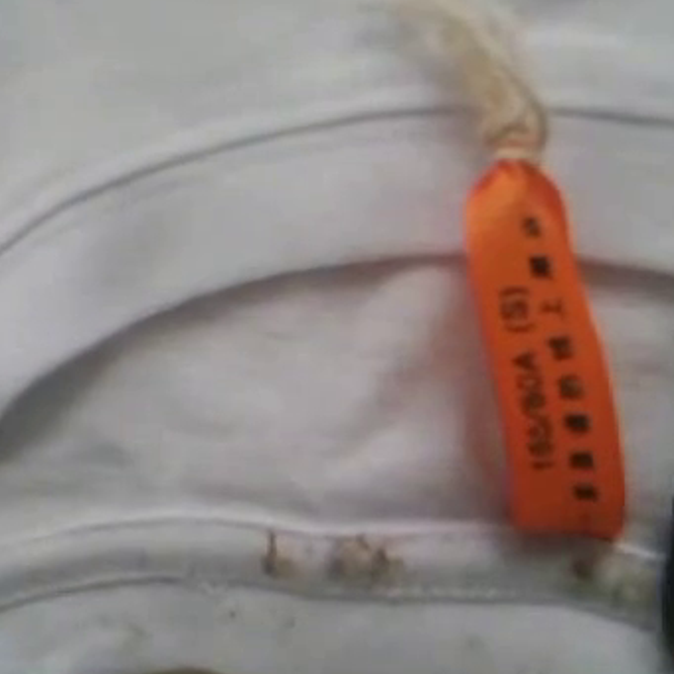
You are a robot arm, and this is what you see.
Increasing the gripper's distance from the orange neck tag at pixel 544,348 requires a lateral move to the left.
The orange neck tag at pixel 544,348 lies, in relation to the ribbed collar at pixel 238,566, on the right side of it in the image.
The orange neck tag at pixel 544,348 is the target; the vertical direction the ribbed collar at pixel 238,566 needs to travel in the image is up.
